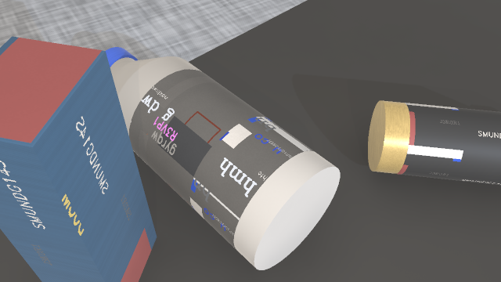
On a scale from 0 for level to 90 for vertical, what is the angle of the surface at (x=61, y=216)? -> 90°.
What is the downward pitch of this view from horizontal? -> 48°.
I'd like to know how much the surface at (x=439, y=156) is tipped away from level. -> 65°.
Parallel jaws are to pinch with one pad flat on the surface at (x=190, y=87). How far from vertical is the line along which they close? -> 5°.
